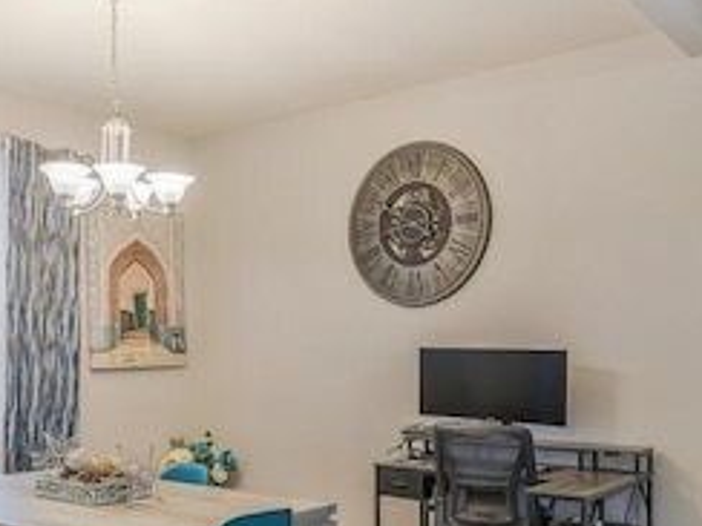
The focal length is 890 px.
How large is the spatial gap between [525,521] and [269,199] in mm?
2659

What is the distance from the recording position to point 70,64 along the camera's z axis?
14.3 ft

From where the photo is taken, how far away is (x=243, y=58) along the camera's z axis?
173 inches

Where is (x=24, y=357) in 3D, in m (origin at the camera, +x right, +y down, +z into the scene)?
(-1.74, 0.51, 4.61)

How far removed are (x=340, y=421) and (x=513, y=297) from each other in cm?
128

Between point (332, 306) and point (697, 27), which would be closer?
point (697, 27)

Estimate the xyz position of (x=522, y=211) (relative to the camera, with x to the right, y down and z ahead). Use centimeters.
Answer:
(83, -24, 449)

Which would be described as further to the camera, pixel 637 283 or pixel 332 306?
pixel 332 306

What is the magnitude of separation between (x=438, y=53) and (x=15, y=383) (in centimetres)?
272

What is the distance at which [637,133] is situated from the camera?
418cm

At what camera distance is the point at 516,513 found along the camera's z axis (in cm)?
364

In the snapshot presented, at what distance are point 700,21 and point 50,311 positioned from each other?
3413 millimetres

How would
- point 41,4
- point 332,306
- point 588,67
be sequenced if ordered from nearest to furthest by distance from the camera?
point 41,4, point 588,67, point 332,306

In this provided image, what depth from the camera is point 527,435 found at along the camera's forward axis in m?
3.61

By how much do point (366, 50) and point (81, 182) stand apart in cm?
173

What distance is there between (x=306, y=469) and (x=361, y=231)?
144 centimetres

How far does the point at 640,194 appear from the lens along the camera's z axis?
415 centimetres

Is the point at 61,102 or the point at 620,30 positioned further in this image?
the point at 61,102

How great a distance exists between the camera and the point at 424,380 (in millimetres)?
4535

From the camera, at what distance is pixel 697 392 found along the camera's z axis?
393cm

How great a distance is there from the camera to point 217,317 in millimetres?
5719

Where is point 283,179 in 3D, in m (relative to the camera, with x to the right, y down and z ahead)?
(-0.42, -0.49, 5.44)

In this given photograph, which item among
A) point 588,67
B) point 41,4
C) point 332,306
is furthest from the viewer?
point 332,306
